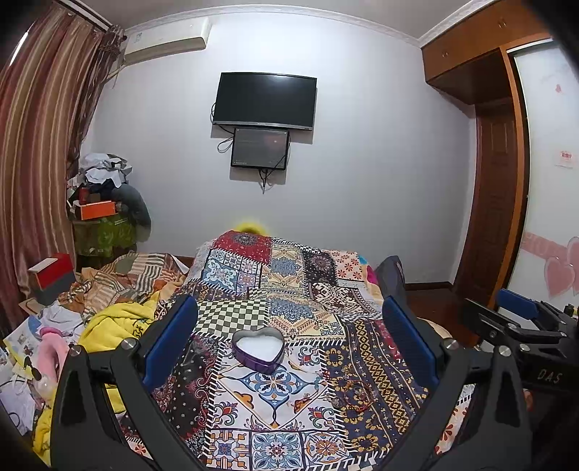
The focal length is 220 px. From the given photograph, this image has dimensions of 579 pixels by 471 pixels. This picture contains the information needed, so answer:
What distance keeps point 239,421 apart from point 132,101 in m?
2.23

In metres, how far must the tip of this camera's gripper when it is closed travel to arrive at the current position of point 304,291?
0.70

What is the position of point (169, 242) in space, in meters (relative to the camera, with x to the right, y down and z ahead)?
(-1.009, 0.072, 1.663)

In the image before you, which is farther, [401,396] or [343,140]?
[343,140]

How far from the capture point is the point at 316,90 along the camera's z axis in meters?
1.44

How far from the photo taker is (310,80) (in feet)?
4.48

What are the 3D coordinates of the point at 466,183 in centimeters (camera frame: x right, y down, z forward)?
(178.7, -50.7, 168.7)

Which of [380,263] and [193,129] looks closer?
[193,129]

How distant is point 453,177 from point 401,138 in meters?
0.70

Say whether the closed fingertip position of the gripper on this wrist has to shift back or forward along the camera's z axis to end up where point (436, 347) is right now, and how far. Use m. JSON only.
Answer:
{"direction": "back", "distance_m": 0.064}

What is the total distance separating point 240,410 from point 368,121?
1.85 meters

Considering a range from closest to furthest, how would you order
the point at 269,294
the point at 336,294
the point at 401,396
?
the point at 401,396
the point at 269,294
the point at 336,294

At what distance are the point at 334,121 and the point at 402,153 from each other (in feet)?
2.08

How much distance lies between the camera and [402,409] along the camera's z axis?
240 millimetres

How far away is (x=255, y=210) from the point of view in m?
1.66

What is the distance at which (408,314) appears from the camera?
0.09 metres

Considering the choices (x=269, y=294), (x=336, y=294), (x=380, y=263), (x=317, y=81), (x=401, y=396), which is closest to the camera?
(x=401, y=396)

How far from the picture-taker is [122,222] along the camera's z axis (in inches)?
53.39

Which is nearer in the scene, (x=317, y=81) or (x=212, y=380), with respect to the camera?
(x=212, y=380)

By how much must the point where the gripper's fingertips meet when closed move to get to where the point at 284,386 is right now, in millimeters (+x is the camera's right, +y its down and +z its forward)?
(-9, 221, 178)

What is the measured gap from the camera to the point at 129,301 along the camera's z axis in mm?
668

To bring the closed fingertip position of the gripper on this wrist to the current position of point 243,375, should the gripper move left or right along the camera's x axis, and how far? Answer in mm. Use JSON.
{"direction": "left", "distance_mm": 80}

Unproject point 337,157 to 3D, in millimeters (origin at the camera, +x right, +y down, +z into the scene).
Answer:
(352, -574, 1585)

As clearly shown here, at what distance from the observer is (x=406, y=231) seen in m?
1.77

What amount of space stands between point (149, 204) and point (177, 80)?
3.518 feet

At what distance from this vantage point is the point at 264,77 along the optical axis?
1.34 meters

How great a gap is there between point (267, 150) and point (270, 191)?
11.96 inches
